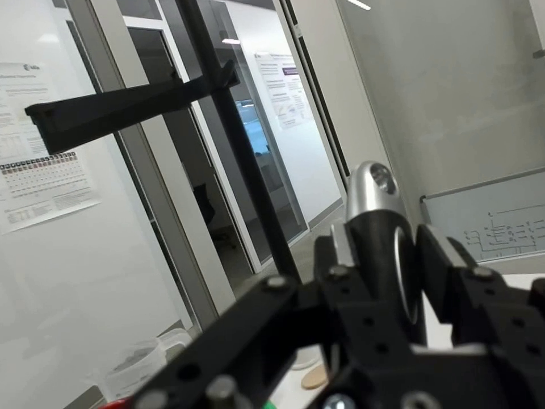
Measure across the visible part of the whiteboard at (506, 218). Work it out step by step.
Physical size ~ 31.2 cm
Opposite edges: (498, 182), (515, 255)
Size in the image = sqrt((515 - 498)**2 + (255 - 182)**2) = 75 px
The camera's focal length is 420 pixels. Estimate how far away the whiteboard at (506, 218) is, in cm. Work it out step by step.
Depth = focal length * physical size / size in the image = 420 * 31.2 / 75 = 174.7 cm
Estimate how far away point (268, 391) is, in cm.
10.4
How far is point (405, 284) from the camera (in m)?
0.15
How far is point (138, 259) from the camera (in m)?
2.62
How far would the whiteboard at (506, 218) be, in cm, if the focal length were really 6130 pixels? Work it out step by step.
Depth = focal length * physical size / size in the image = 6130 * 31.2 / 75 = 2550.1 cm
